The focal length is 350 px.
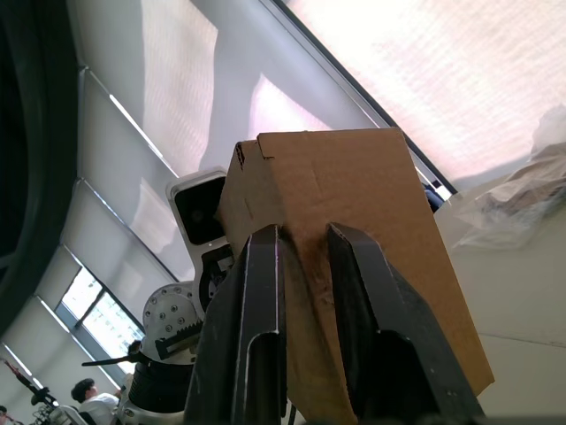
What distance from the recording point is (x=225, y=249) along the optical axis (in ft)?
0.819

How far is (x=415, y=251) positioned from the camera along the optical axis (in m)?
0.123

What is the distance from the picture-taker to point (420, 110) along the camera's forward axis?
3.239ft

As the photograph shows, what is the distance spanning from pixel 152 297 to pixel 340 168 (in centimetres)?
24.8

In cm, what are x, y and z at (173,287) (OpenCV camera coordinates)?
(-9.5, 6.8, 30.7)

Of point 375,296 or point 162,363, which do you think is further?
point 162,363

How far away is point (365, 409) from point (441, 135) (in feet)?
3.461

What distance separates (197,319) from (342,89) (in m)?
0.967

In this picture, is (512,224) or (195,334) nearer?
(195,334)

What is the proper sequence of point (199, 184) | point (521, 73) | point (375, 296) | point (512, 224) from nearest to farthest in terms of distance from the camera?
point (375, 296)
point (199, 184)
point (512, 224)
point (521, 73)

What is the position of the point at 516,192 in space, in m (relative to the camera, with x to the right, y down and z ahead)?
(0.371, -0.028, 0.540)

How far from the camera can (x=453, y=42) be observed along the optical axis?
0.800 m

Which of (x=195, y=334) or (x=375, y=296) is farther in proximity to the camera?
(x=195, y=334)

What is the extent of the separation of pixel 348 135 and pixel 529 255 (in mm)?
437

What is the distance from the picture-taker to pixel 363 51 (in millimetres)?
998

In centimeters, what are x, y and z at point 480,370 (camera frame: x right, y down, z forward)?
(6.9, 5.5, 11.8)

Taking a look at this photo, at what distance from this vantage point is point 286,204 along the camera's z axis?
4.09 inches

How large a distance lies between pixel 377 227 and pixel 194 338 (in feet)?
0.736

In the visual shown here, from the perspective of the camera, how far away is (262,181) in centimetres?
11.5

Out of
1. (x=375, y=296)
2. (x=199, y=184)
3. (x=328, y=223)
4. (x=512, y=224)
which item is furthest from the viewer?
(x=512, y=224)

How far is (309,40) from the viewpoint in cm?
106.4

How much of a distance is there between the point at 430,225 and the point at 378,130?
41mm

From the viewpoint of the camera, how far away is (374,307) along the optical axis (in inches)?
2.52
